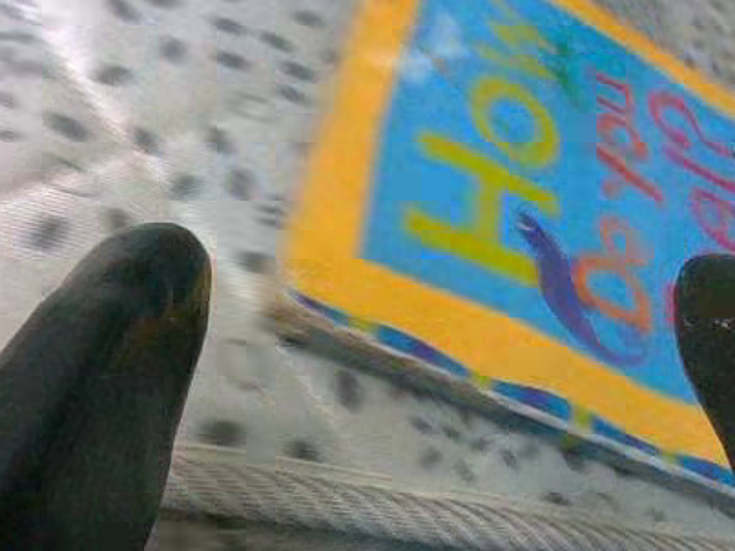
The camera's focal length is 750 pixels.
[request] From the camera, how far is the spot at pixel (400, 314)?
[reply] approx. 166 mm
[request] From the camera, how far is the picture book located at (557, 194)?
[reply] approx. 204 mm
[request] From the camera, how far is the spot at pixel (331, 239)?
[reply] approx. 167 mm
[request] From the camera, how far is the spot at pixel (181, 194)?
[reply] approx. 158 mm
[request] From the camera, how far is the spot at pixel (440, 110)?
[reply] approx. 198 mm
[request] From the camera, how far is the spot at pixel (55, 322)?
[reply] approx. 74 mm
